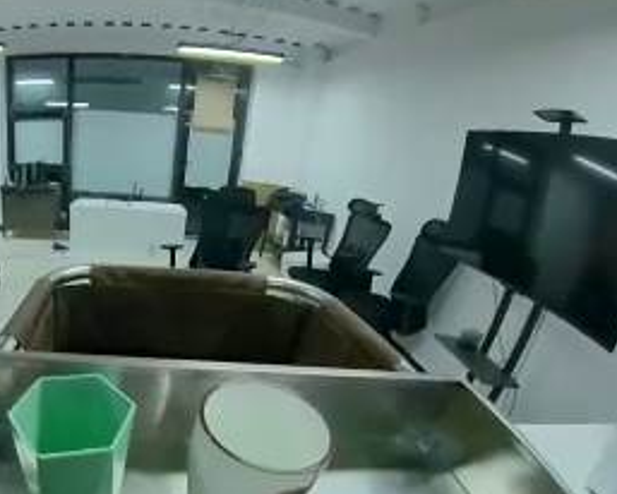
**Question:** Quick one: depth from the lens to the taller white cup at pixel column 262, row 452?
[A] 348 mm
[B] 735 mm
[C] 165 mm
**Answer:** [C] 165 mm

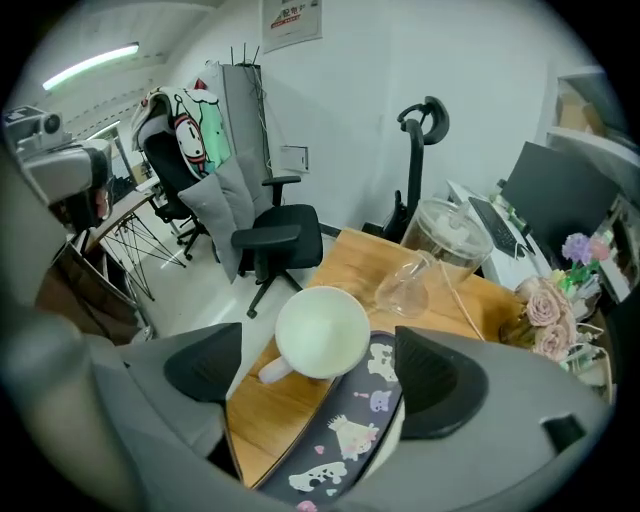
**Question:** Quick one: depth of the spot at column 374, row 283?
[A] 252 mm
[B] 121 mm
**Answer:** [A] 252 mm

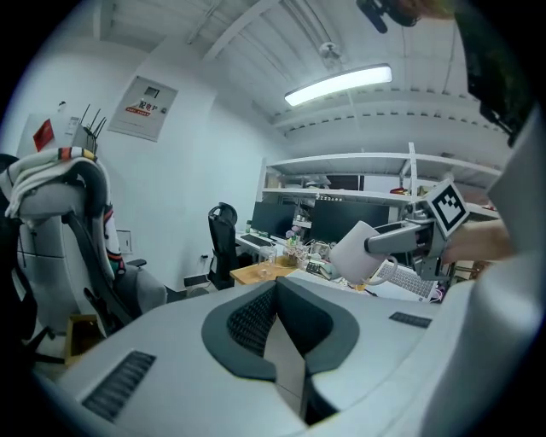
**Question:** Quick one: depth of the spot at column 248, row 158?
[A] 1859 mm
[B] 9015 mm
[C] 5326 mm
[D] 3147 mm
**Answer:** [A] 1859 mm

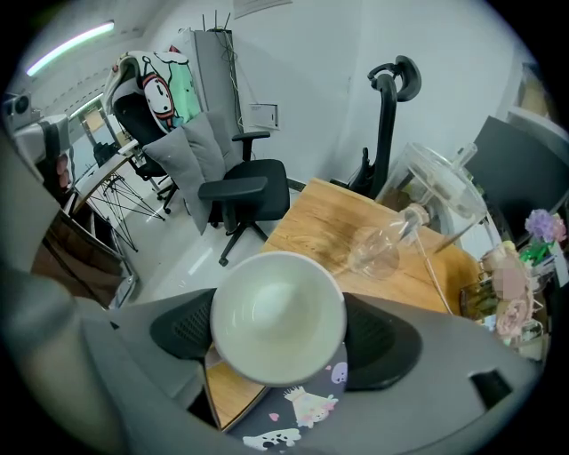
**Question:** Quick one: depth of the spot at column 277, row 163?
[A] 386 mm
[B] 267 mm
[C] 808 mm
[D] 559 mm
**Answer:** [C] 808 mm

